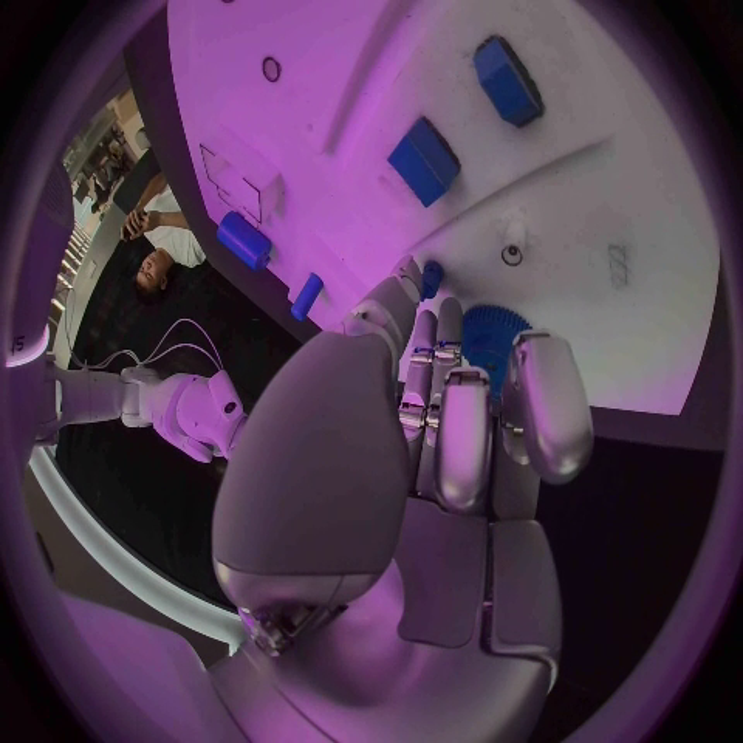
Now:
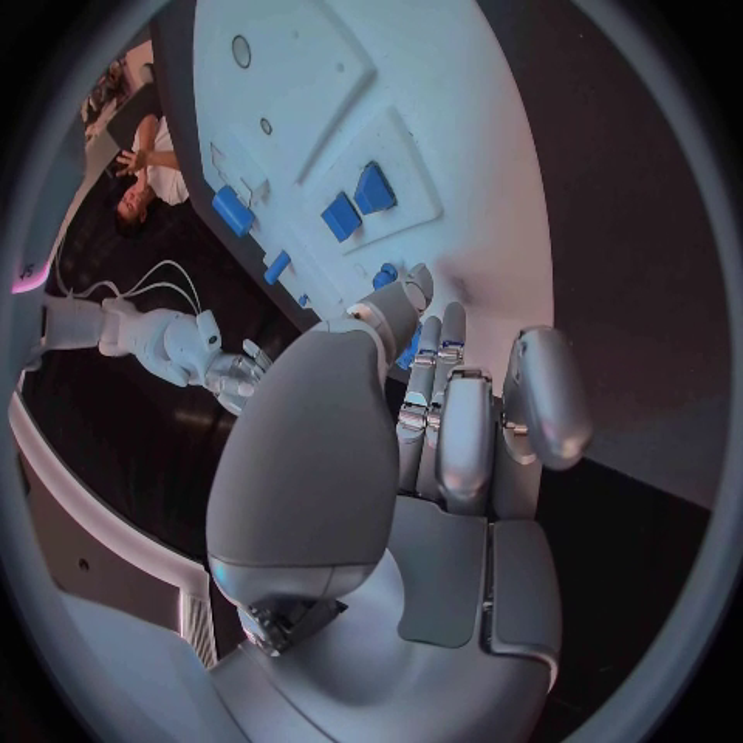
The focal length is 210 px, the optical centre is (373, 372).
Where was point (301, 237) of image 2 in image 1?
[335, 246]
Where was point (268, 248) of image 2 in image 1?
[292, 280]
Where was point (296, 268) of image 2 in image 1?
[331, 293]
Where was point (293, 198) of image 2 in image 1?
[320, 185]
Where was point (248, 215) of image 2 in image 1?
[262, 242]
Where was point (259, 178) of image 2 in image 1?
[268, 173]
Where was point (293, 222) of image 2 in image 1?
[322, 225]
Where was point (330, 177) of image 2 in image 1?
[389, 103]
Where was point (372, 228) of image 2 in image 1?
[473, 175]
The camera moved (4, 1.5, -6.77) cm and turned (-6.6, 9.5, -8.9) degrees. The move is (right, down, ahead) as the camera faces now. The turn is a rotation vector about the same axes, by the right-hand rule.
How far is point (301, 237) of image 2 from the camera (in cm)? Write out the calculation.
Match in image 1: (335, 246)
Lens distortion: too large to triangulate
Depth by eye ≈ 21.1 cm
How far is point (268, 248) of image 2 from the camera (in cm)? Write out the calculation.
Match in image 1: (292, 280)
Lens distortion: too large to triangulate
Depth by eye ≈ 28.1 cm
